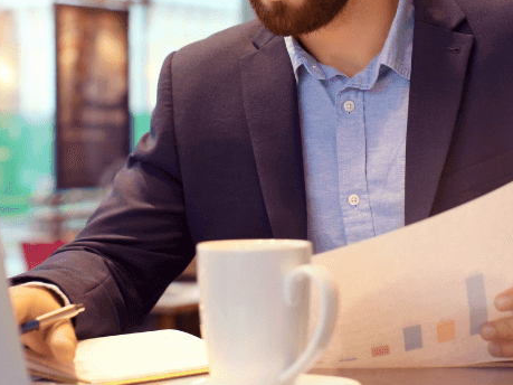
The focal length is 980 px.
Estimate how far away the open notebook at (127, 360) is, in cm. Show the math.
Edge pixels: (28, 370), (206, 347)
Actual span ≈ 18.7 cm
Apparent span = √((206 − 28)² + (370 − 347)²) = 179 px
Distance from the camera = focal length × actual span ÷ apparent span = 980 × 18.7 ÷ 179 = 102.4 cm
